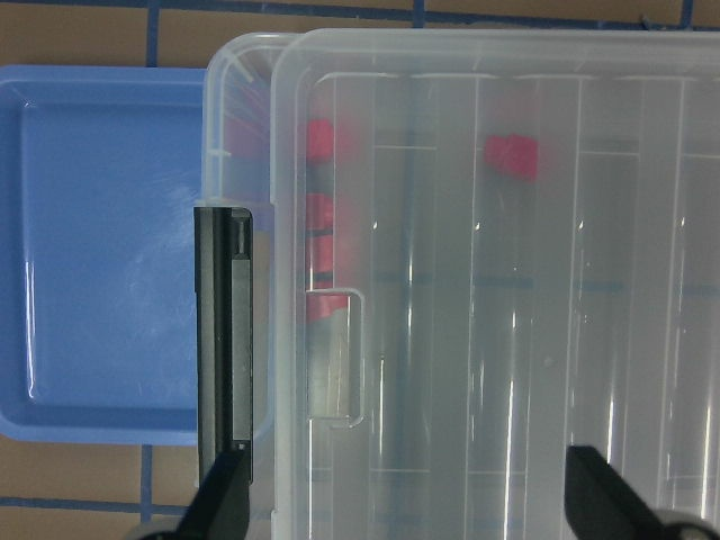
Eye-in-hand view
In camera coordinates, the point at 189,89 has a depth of 44.5 cm.
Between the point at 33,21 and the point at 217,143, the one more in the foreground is the point at 217,143.
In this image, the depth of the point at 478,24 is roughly 47.1 cm.
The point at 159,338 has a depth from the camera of 48.7 cm.
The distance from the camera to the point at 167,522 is 50.0 cm.
